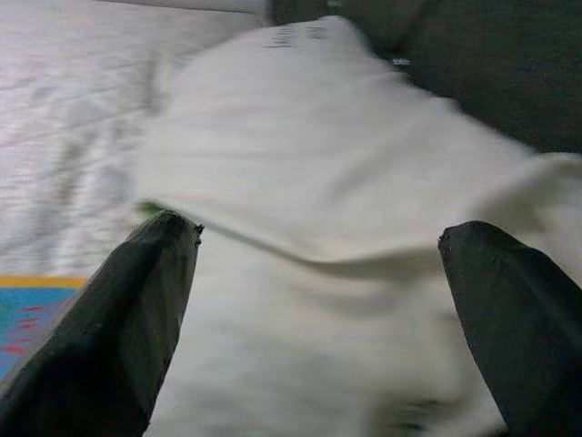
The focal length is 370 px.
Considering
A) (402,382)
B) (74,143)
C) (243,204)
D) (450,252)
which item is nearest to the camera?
(450,252)

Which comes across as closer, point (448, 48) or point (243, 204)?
point (243, 204)

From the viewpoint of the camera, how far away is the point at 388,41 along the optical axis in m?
0.46

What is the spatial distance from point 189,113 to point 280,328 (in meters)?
0.23

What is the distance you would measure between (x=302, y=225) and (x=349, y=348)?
65 millimetres

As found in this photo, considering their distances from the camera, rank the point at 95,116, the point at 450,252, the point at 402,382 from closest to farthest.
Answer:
1. the point at 450,252
2. the point at 402,382
3. the point at 95,116

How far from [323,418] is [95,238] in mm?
317

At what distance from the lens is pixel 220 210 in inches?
8.74

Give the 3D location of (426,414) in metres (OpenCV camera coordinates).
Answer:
(0.061, 0.089, 0.167)

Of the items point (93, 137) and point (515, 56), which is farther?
point (93, 137)

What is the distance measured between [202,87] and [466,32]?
9.75 inches

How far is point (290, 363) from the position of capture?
174 mm

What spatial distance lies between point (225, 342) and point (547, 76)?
270mm

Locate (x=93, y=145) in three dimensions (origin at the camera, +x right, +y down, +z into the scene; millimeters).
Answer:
(-279, -99, 522)

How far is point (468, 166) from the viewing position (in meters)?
0.20

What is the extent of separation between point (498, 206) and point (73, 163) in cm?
49.9

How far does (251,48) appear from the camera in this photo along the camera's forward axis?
1.322 ft

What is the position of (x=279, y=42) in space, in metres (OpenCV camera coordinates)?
(-0.013, -0.189, 0.405)

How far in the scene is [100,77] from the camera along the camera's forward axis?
2.320 ft

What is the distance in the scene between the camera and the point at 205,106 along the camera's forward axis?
32.6 centimetres

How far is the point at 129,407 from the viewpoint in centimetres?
6.4

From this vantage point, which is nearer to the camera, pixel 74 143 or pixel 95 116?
pixel 74 143

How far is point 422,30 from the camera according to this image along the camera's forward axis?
392 millimetres
